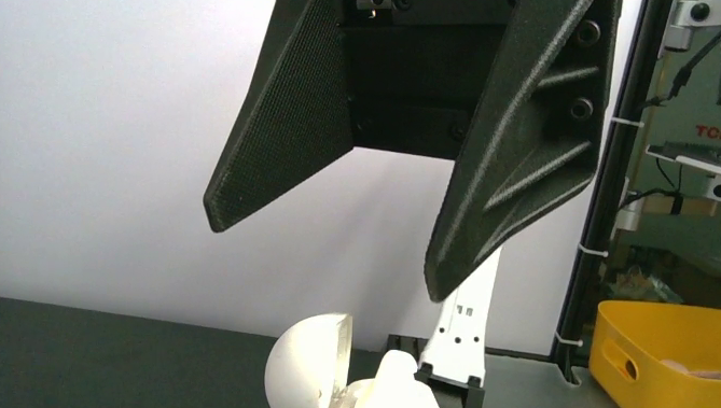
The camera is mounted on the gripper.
Question: Ranking the point at column 211, row 196 and the point at column 1, row 74 by distance from the camera, which comes out farther?
Answer: The point at column 1, row 74, by depth.

Question: How far does the point at column 632, row 264 lie from the point of view of this shot, in cm?
Answer: Depth: 286.5 centimetres.

Question: please estimate depth for the point at column 708, row 27
Give it in cm.
Answer: Maybe 61.2 centimetres.

Question: The point at column 237, row 127: how much farther than the point at column 527, row 72, in cm?
Answer: The point at column 237, row 127 sits 3.5 centimetres further back.

Question: How far away does the point at column 130, row 130 sit from the point where this was shot, in cm?
Answer: It's roughly 75.9 centimetres from the lens.

